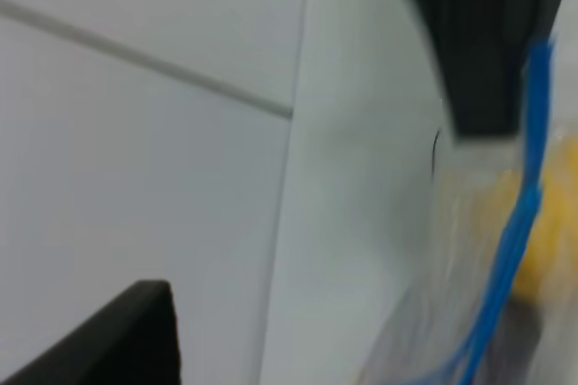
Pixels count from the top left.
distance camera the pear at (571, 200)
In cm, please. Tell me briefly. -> It's roughly 38.3 cm from the lens.
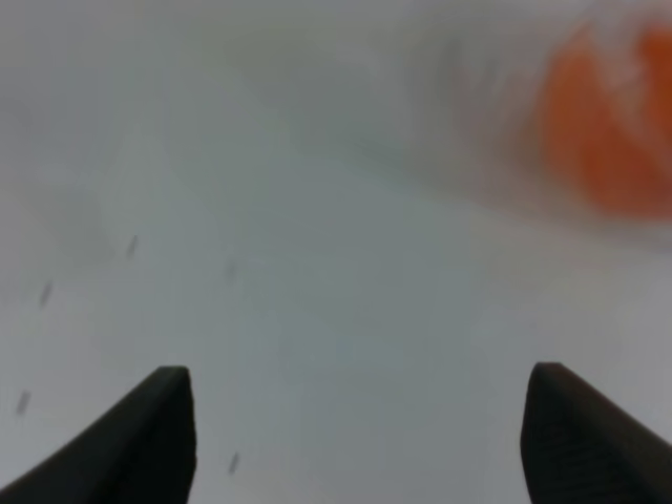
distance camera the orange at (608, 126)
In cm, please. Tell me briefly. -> It's roughly 17.7 cm from the lens.
